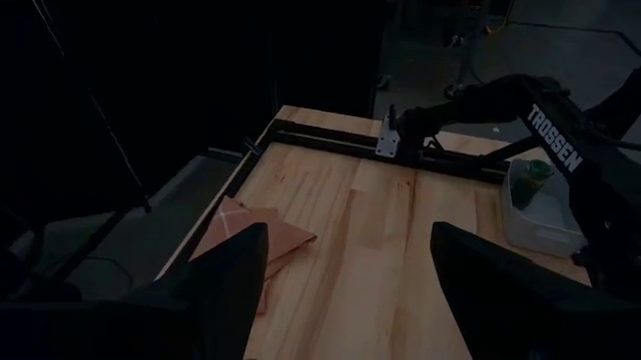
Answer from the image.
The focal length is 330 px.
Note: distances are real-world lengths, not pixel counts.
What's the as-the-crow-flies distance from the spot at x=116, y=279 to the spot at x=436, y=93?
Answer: Approx. 2530 mm
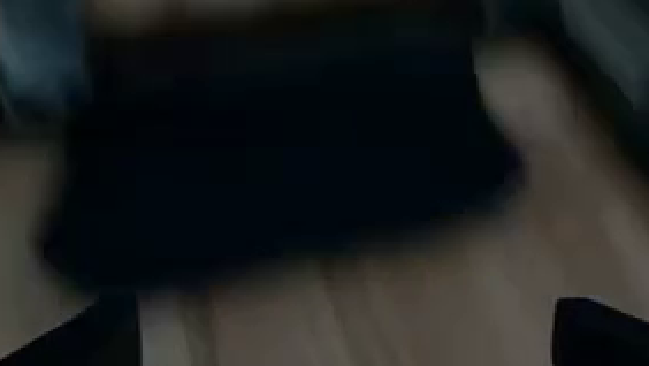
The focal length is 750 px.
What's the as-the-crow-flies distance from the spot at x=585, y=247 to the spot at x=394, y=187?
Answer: Approx. 100 mm
